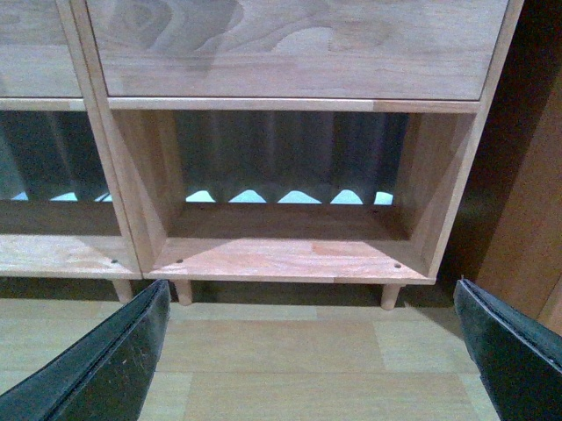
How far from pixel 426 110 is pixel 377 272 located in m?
0.34

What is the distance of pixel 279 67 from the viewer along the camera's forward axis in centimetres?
47.2

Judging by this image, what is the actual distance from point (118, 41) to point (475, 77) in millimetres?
484

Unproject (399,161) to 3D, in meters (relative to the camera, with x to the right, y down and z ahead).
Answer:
(0.290, -0.128, 0.850)

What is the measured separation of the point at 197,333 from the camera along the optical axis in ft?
2.54

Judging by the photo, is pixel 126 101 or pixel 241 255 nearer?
pixel 126 101

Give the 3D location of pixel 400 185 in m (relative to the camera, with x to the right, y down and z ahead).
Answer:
(0.284, -0.069, 0.827)

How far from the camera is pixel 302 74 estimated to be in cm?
47.6

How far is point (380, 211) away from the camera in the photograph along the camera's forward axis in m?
0.89

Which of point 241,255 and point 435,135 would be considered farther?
point 241,255

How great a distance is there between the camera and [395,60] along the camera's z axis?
461mm

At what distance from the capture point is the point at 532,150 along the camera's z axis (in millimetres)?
550

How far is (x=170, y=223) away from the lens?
2.687 feet

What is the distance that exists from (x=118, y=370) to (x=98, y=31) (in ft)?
1.68

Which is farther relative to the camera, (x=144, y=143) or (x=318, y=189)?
(x=318, y=189)

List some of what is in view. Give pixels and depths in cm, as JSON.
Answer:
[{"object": "pale plank floor", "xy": [290, 368], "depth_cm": 69.3}, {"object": "darker orange-brown cabinet", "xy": [528, 227], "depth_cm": 57.1}]

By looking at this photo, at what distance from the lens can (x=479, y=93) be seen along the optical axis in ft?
1.58

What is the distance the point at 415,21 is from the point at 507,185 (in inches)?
13.74
